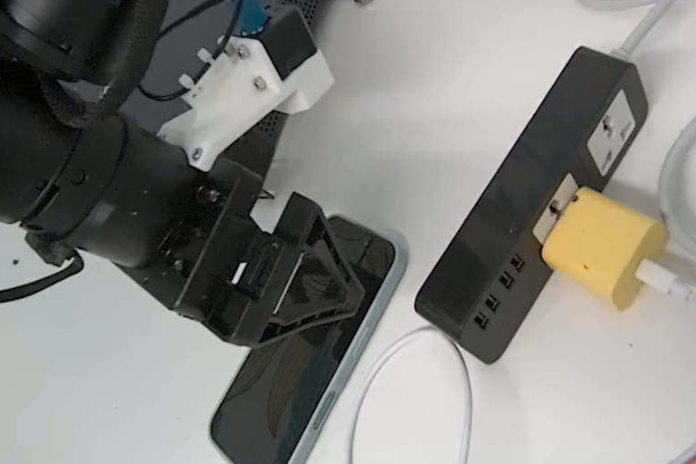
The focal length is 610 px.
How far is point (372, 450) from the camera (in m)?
0.33
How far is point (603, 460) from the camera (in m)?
0.27
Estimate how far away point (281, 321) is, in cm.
28.2
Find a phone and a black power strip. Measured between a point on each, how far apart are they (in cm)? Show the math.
Phone: at (273, 409), depth: about 35.5 cm
Black power strip: at (491, 273), depth: about 28.7 cm
Offset in the image plane: about 14.7 cm
Depth offset = 35.5 - 28.7 = 6.8 cm
Distance = sqrt(offset in the image plane^2 + depth offset^2) = sqrt(14.7^2 + 6.8^2) = 16.2 cm
